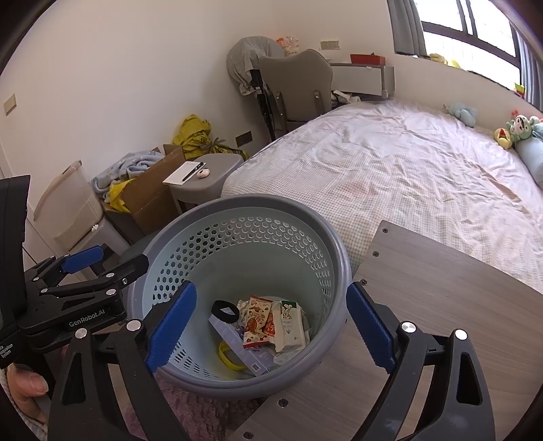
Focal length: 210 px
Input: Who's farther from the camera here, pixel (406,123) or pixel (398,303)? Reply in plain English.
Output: pixel (406,123)
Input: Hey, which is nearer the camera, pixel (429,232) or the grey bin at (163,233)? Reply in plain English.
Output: The grey bin at (163,233) is closer.
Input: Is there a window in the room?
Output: Yes, there is.
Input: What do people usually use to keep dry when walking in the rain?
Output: An umbrella or a raincoat
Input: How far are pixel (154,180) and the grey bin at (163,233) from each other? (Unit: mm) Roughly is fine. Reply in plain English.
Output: About 747 millimetres, straight-line.
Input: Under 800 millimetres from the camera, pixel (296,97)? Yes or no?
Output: No.
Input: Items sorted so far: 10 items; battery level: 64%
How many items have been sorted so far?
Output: 10 items
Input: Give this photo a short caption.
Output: Gripper over a round tub in a bedroom
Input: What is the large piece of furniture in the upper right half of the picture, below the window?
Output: It is a bed with a pale, patterned cover.
